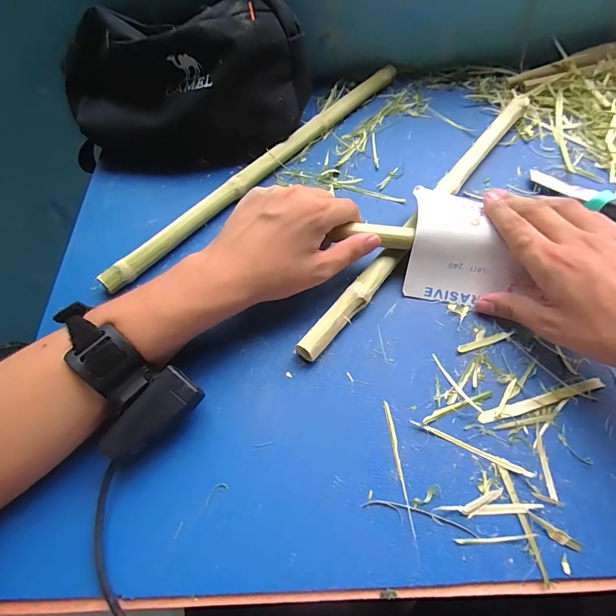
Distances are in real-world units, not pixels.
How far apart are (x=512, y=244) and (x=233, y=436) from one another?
0.266 metres

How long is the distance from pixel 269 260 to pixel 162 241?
0.470ft

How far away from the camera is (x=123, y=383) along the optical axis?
25.5 centimetres

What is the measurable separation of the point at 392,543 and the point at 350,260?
20.6cm

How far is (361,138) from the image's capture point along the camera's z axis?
0.448 meters

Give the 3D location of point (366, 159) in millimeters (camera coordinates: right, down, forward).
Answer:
(70, -178, 430)

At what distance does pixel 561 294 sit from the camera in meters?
0.260

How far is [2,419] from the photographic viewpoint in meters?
0.222

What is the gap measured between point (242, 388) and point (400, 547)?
0.504 feet

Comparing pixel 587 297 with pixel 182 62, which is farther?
pixel 182 62

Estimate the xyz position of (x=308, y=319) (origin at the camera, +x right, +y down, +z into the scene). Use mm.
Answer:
(0, 10, 324)

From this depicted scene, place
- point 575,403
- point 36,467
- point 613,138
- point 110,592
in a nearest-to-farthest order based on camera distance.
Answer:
point 110,592
point 36,467
point 575,403
point 613,138

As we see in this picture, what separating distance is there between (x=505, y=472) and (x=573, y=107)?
45.6 centimetres

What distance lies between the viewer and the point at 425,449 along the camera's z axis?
0.870 ft

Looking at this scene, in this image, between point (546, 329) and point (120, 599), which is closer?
point (120, 599)

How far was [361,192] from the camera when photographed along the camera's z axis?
1.325 ft

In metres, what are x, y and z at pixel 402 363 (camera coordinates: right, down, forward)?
(0.077, 0.045, 0.300)

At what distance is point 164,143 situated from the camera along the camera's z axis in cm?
42.1

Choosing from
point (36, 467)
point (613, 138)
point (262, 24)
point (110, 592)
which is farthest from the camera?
point (613, 138)

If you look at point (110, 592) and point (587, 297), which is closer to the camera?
point (110, 592)

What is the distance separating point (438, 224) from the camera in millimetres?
316

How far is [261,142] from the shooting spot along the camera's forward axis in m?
0.422

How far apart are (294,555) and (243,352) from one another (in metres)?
0.151
